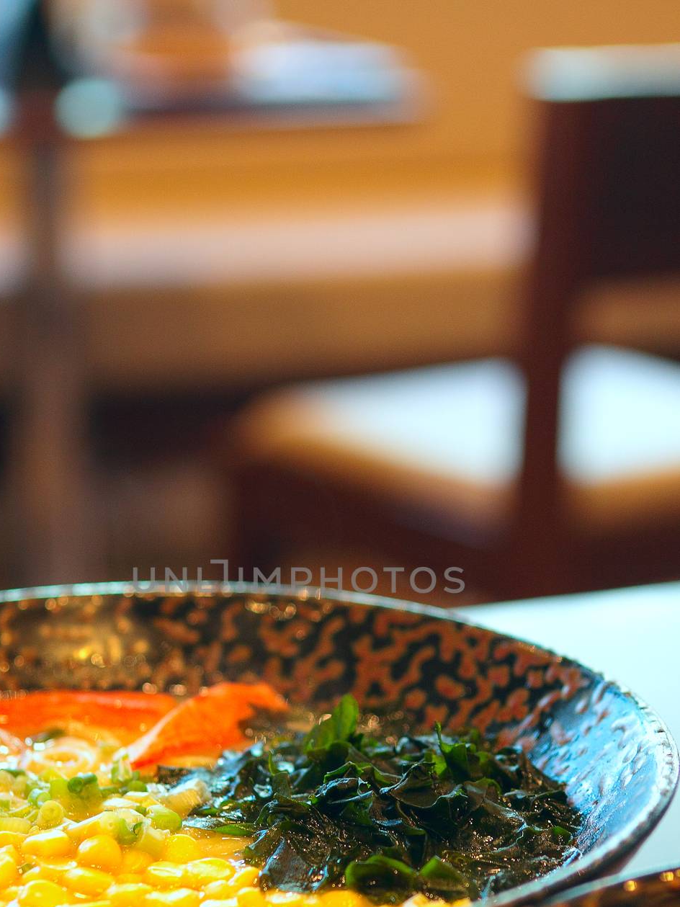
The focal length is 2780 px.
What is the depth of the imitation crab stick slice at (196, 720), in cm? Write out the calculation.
Edge pixels: (131, 768), (272, 688)
True size ≈ 4.0 cm
Size in the image = √((272 − 131)² + (768 − 688)²) = 162 px
Distance from the camera = focal length × true size / size in the image = 2780 × 4.0 / 162 = 68.6 cm
